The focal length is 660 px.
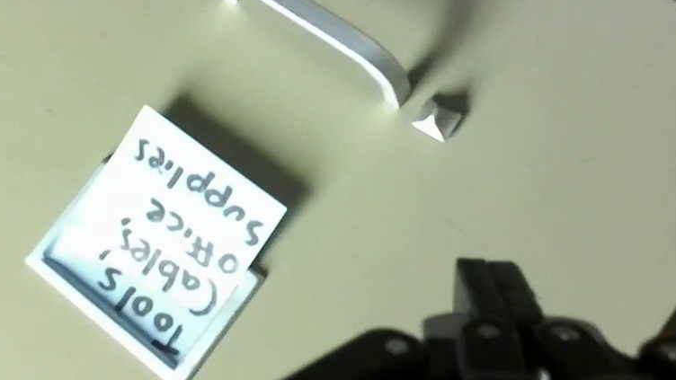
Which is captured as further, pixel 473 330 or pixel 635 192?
pixel 635 192

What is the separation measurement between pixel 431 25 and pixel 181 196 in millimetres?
126

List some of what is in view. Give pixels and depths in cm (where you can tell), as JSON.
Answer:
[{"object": "handle", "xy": [316, 18]}, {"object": "label", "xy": [171, 225], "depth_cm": 26.8}]

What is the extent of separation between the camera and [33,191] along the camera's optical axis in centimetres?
28.9

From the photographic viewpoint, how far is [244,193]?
0.869 ft

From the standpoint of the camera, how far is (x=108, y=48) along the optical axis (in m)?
0.303

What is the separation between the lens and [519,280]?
0.511 feet

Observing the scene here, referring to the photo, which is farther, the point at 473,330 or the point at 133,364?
the point at 133,364

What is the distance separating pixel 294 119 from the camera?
28.1 centimetres

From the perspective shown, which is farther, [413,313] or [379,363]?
[413,313]

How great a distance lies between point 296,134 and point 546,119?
102 mm

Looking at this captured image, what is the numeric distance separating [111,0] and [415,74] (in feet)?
0.469

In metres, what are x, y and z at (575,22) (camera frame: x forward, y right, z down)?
(0.274, 0.098, -0.069)

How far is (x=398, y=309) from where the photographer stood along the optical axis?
0.252m

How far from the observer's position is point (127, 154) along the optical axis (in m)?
0.276

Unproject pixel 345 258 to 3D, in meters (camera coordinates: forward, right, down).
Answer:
(0.261, 0.003, 0.027)

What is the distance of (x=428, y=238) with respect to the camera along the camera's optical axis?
25.9 centimetres

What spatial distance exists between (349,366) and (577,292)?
0.512ft
